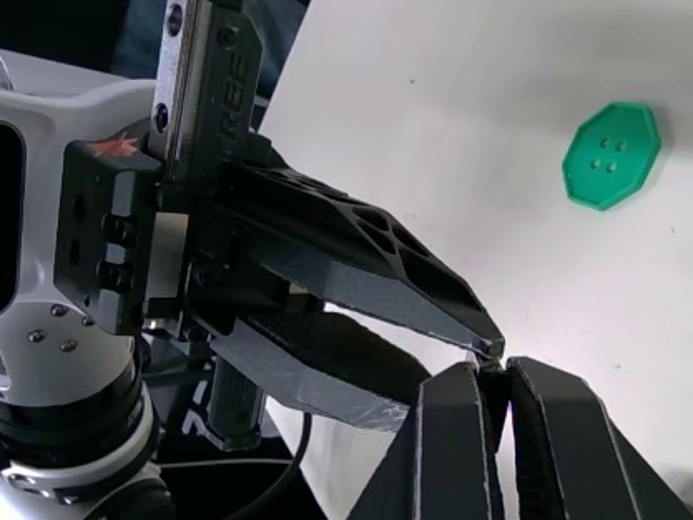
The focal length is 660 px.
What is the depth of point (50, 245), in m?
0.152
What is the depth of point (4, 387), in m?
0.240
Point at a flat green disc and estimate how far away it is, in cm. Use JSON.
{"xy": [609, 156], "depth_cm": 26.7}
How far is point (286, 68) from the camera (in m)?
0.615
